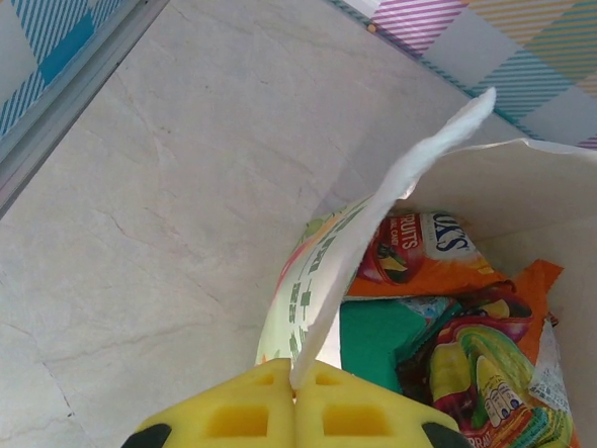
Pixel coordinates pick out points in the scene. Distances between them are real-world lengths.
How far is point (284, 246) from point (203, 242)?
0.08 metres

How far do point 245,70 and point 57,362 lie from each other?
34.2 centimetres

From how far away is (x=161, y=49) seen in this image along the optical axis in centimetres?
41.9

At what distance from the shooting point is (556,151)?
0.19 metres

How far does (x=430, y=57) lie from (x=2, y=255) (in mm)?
551

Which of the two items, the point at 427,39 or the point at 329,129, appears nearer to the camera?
the point at 329,129

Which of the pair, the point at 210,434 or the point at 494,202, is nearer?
the point at 210,434

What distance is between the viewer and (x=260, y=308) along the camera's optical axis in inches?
14.98

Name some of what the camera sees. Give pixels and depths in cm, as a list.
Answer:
- teal-green packet (378,337): 24.0 cm
- orange-red packet (429,251): 26.1 cm

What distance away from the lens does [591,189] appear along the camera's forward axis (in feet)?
0.71

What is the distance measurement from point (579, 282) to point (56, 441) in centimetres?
39.4

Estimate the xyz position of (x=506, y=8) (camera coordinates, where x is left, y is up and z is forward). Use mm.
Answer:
(-242, 250, 466)

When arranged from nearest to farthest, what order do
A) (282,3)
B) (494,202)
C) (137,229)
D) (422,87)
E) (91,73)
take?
(494,202) → (137,229) → (91,73) → (282,3) → (422,87)

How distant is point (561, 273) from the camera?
0.27 meters

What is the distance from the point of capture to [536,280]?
25.7 cm

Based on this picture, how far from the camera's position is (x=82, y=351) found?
0.32 meters

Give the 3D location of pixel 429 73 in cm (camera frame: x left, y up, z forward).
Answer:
(-17.8, 20.5, 54.4)

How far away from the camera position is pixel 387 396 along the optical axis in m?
0.07
